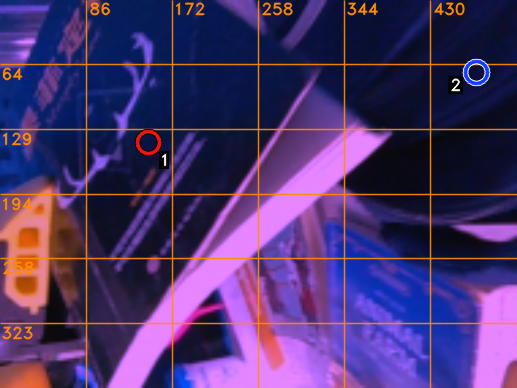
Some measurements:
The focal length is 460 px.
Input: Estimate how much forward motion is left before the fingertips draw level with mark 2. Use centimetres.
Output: 9.8
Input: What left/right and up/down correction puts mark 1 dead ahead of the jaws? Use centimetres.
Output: left 4.7; up 2.0
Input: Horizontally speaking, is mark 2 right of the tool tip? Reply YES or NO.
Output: YES
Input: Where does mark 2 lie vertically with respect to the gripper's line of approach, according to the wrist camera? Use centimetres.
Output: up 4.7
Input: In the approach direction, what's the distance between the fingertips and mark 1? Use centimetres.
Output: 10.1
